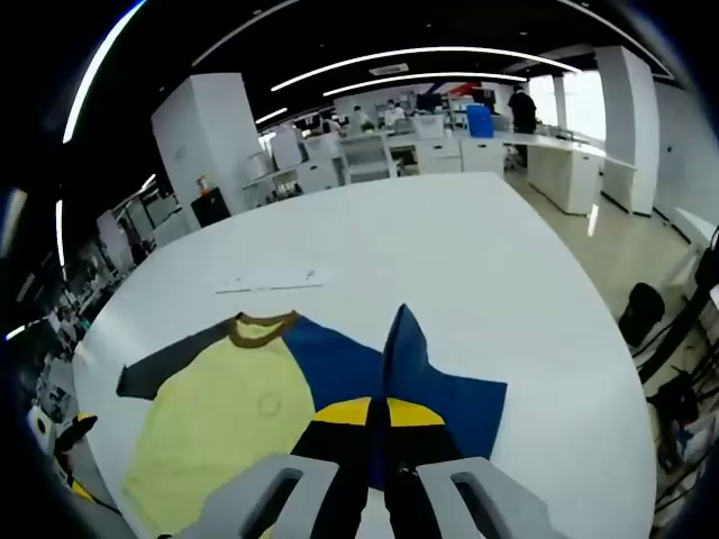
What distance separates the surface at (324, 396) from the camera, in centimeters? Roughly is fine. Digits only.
23
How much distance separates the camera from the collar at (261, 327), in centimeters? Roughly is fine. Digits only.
34
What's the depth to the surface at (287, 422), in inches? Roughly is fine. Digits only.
8
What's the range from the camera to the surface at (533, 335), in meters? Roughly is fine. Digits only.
0.23
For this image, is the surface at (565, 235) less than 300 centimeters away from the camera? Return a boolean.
true
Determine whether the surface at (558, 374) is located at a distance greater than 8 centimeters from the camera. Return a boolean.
true
